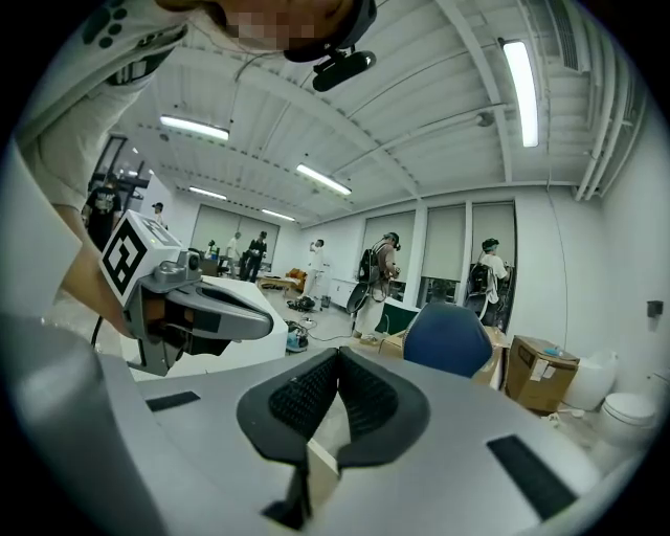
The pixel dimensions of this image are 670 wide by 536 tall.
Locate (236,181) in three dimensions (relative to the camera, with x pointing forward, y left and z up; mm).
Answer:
(3225, 2511, 2228)

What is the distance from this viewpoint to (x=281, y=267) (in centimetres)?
578.4

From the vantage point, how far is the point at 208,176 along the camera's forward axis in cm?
291.3

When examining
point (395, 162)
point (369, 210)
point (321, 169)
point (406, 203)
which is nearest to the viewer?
point (395, 162)

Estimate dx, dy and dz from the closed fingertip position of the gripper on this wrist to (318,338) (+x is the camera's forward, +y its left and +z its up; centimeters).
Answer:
(224.1, 29.2, -97.5)

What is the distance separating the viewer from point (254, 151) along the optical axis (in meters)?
2.284

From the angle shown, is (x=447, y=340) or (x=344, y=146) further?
(x=344, y=146)

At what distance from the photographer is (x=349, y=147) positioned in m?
2.037

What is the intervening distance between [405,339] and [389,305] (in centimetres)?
194.3

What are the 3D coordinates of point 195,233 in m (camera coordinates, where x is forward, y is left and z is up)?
(4.054, 4.602, 1.230)

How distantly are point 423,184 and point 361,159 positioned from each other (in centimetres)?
140.2

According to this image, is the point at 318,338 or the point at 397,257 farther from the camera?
the point at 397,257

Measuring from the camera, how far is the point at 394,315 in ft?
8.118

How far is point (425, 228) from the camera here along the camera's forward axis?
9.754 feet

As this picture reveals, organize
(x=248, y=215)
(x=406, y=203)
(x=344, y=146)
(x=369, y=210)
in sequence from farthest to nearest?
(x=248, y=215), (x=369, y=210), (x=406, y=203), (x=344, y=146)

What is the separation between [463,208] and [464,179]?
539 mm

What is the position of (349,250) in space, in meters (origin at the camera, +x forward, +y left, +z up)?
(4.441, -0.308, 0.599)

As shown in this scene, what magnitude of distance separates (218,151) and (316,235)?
4118 mm

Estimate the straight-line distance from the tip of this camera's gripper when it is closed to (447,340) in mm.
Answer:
839

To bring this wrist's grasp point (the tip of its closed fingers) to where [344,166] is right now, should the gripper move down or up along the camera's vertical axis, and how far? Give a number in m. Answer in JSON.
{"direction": "up", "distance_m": 1.954}

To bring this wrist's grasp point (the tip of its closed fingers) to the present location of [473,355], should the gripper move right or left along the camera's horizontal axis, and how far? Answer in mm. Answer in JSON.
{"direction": "right", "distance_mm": 675}

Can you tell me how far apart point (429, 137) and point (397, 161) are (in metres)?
0.692

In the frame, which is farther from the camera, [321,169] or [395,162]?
[321,169]

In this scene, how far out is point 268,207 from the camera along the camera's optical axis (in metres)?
4.579

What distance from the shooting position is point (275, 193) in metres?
3.727

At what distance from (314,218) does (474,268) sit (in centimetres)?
445.0

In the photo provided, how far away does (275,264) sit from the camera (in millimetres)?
5671
